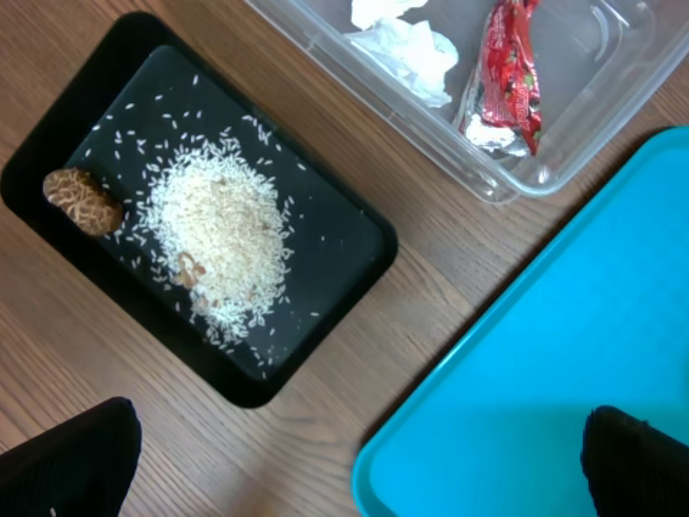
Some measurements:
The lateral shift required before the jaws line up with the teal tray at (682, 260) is 26 cm to the right.
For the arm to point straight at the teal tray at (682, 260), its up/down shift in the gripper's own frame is 9 cm down.
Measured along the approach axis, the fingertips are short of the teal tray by 26 cm.
